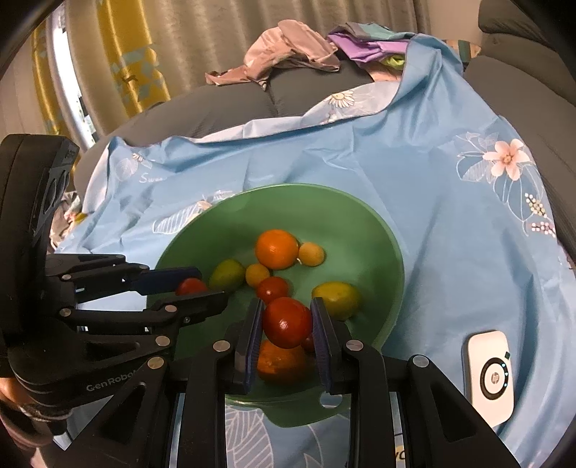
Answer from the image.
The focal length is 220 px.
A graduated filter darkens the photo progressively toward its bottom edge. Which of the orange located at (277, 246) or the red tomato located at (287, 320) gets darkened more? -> the red tomato
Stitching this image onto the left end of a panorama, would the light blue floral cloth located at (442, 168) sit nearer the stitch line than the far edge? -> yes
